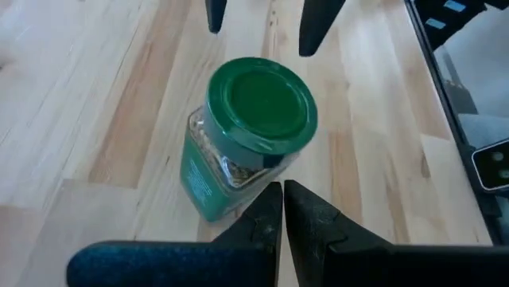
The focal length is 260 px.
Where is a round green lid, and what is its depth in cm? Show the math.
Position in the image: (260, 102)
Endpoints: (210, 80), (314, 132)
Size in pixels = √((314 − 210)² + (132 − 80)²) = 116 px
Actual size ≈ 4.3 cm
Distance = focal length × actual size ÷ size in pixels = 260 × 4.3 ÷ 116 = 9.6 cm
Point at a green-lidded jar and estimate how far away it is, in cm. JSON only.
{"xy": [251, 127], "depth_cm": 8.8}
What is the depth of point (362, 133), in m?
0.26
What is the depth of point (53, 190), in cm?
15.6
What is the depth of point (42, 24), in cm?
20.4
